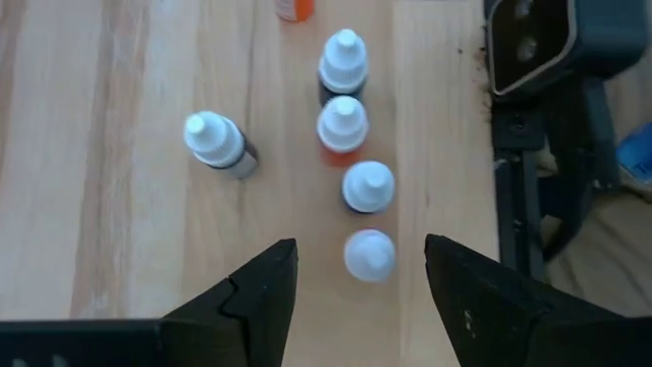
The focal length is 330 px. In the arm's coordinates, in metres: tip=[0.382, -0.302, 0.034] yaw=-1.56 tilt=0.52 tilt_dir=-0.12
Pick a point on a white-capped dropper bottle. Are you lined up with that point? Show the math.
White-capped dropper bottle: pixel (370, 253)
Spot straight below the gripper: (359, 244)
Offset right in the image ~ 0.002 m
Offset up in the image ~ -0.002 m
Image right, in the arm's axes = (cos(yaw), sin(yaw)) = (cos(-1.56), sin(-1.56)) = (0.011, -1.000)
Image up, in the arm's axes = (-sin(yaw), cos(yaw)) = (1.000, 0.011)
Move = offset right * image right + offset up * image up = 0.002 * (0.011, -1.000) + (-0.002) * (1.000, 0.011) = (-0.002, -0.002) m
Goal = tip + move = (0.382, -0.302) + (-0.002, -0.002) = (0.380, -0.304) m
Length of the move = sqrt((-0.002)**2 + (-0.002)**2) = 0.003 m
Lined up (within 0.02 m)? 0.003 < 0.02, so yes
